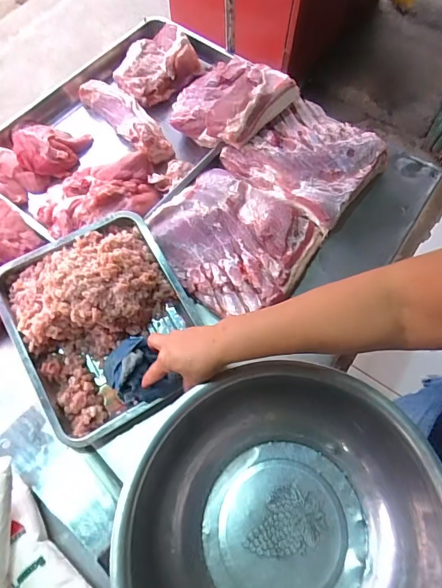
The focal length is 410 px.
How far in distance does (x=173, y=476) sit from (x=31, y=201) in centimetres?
57.8

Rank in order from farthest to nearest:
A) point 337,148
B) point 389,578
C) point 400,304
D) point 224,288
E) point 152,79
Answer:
point 152,79
point 337,148
point 224,288
point 389,578
point 400,304

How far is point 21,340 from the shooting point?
64.0cm

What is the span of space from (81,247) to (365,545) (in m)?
0.593

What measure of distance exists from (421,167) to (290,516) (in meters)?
0.697

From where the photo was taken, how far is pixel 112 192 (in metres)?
0.728

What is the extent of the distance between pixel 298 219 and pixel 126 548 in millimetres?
541

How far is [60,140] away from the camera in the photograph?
0.816 meters

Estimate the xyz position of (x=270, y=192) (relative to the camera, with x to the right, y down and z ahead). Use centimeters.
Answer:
(9.3, -19.3, 75.2)

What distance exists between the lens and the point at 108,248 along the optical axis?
65.8 cm

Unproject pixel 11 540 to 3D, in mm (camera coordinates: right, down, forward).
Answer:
(-256, 300, 540)

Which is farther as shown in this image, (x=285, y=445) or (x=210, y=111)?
(x=210, y=111)

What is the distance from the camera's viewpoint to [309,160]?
74.1 cm

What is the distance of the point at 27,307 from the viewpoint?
653 millimetres

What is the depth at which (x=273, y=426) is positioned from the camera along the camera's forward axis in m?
0.608

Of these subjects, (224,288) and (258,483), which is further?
(224,288)

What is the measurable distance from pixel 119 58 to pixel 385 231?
0.728m

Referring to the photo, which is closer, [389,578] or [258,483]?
[389,578]

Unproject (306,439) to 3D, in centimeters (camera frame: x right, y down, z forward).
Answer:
(12.6, 21.1, 60.8)

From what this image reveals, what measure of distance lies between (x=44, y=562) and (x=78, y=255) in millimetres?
404

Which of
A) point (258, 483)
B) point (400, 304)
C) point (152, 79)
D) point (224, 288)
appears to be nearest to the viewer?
point (400, 304)

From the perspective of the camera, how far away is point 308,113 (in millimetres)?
806

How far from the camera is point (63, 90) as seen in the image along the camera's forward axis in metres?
0.902
